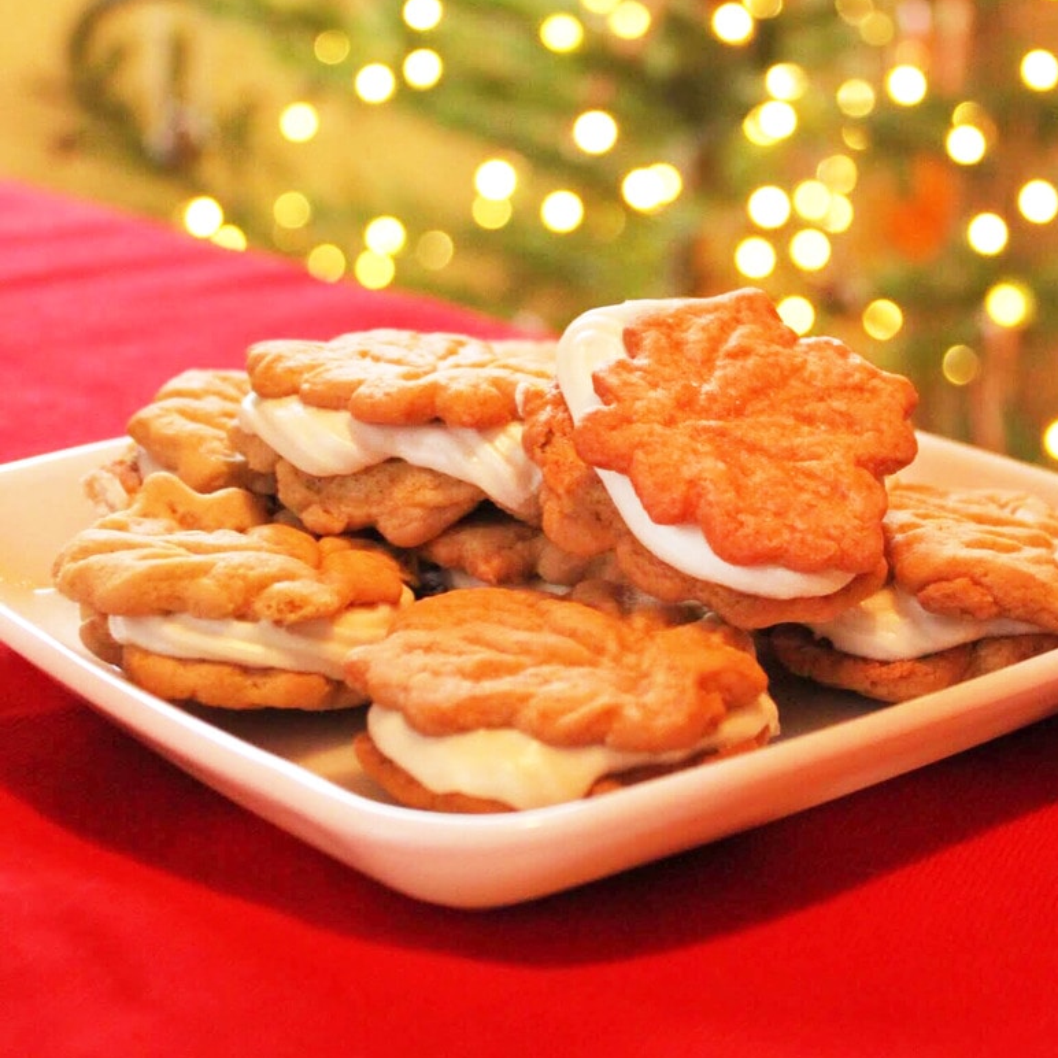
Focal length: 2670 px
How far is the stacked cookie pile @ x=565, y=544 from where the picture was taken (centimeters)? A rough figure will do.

48 cm

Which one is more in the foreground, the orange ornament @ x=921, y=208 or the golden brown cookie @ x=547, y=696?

the golden brown cookie

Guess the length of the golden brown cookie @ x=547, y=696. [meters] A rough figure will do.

0.07 m

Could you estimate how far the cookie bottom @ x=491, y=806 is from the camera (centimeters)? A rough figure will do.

43 cm

